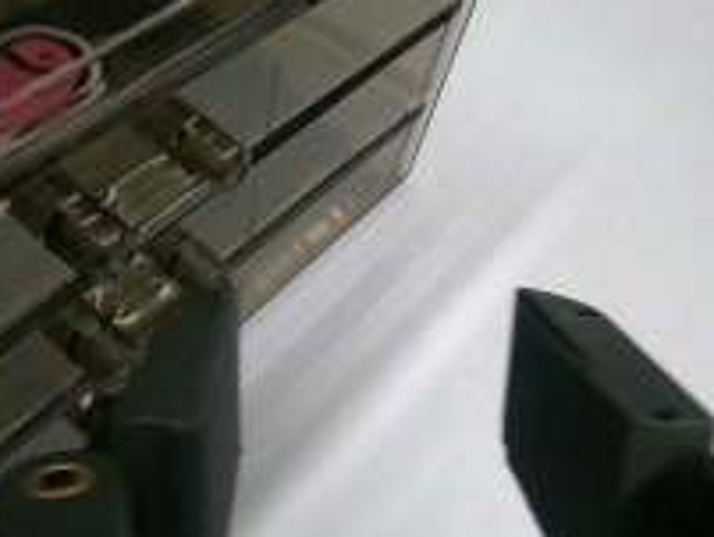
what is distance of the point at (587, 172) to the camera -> 27.8 cm
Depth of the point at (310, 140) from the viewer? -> 17.1 cm
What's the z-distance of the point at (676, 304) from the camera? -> 25.1 cm
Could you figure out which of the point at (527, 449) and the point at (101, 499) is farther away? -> the point at (527, 449)
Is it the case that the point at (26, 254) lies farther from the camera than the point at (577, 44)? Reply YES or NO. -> NO
